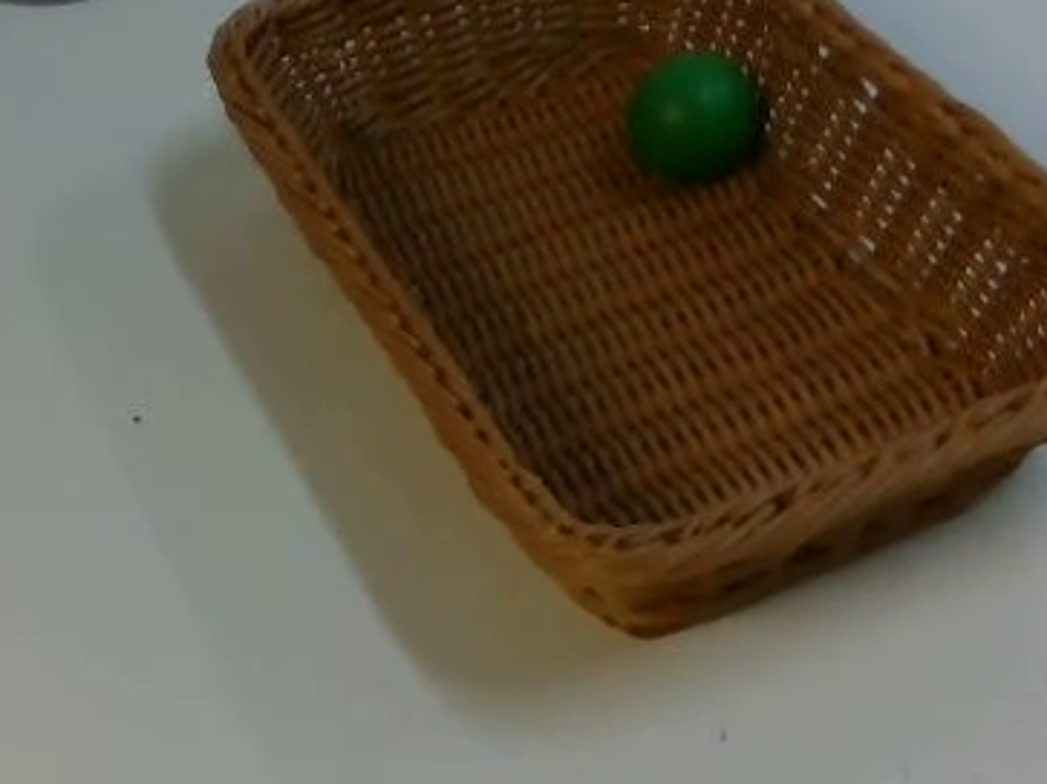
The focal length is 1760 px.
1. Hit the green ball from its left side, as seen in the image: would it move toward the picture's middle?
No
2. If you cut the picture in two and binned the half with the green ball, which half, left or right, did you bin?
Right
3. If a list named the basket at pixel (710, 393) as the bulky one and the green ball as the compact one, would the list contain an error?
No
4. Shooting from very close at one fixed distance, which of the green ball or the basket at pixel (710, 393) would need more photos stitched together to cover all of it?
The basket
